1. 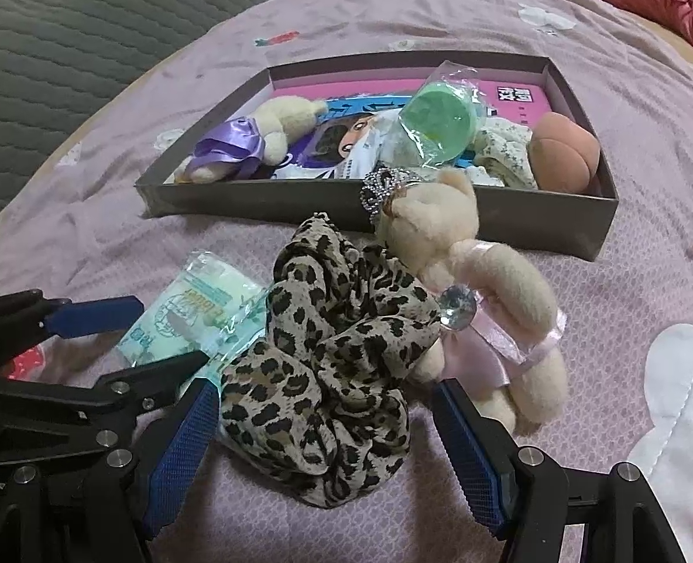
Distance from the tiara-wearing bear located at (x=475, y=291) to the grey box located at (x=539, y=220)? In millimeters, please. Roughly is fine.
59mm.
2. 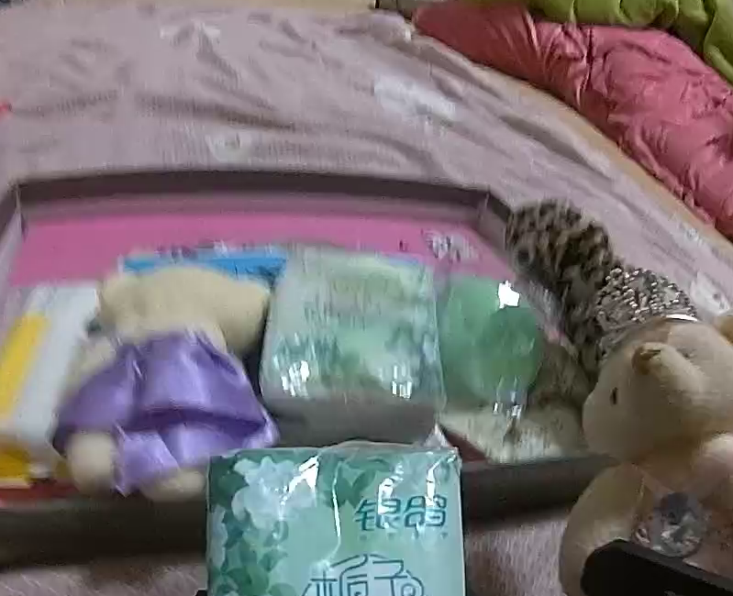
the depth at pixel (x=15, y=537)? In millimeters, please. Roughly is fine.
121mm.
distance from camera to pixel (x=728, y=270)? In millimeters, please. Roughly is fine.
526mm.
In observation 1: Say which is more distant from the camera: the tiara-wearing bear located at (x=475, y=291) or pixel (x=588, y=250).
Pixel (x=588, y=250).
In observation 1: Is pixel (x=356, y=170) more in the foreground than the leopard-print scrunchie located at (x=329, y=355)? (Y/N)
N.
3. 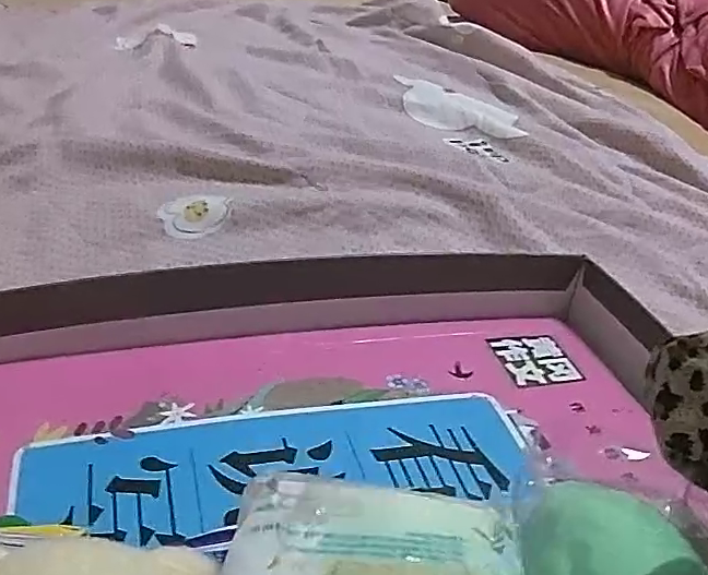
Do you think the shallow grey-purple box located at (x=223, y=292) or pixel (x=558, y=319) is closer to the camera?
The shallow grey-purple box located at (x=223, y=292).
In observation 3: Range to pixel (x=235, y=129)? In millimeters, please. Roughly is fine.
428mm.
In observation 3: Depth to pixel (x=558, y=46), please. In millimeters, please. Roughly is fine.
929mm.
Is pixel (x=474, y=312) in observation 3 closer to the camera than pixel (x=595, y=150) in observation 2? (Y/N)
Y.
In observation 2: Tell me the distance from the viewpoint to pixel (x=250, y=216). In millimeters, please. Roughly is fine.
333mm.
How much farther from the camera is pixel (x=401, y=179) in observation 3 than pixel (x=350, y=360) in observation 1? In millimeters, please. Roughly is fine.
267mm.
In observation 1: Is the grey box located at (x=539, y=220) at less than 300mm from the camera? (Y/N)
Y.
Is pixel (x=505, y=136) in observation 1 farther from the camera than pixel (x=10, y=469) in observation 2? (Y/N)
Y.
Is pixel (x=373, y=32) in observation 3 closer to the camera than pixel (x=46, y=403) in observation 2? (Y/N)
N.
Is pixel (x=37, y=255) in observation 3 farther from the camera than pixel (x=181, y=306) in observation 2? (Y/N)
Y.
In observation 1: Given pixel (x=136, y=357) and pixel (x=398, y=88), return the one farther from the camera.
Pixel (x=398, y=88).
